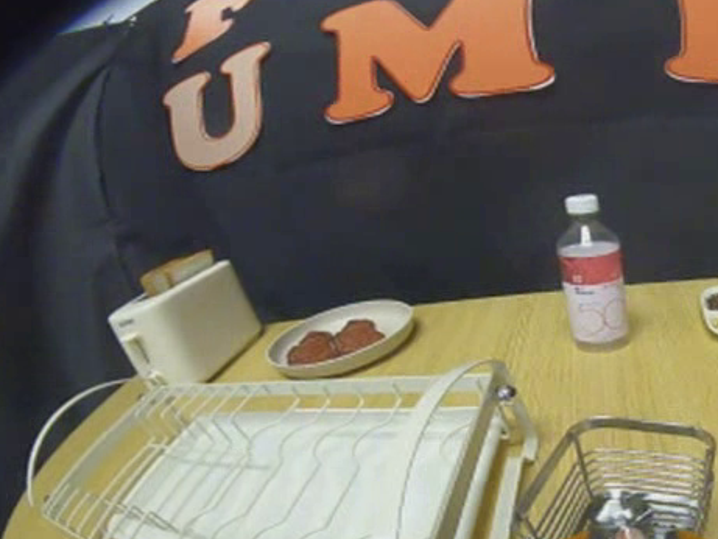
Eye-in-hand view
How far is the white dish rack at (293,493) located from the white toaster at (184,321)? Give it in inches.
Just about 14.1 in.
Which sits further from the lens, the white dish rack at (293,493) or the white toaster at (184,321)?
That's the white toaster.
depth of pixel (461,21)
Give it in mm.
630 mm from the camera.
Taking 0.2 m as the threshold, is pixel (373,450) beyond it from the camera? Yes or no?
Yes.
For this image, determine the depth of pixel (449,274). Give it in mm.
Pixel (449,274) sits about 729 mm away.
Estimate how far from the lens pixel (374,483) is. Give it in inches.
It's about 13.5 in away.
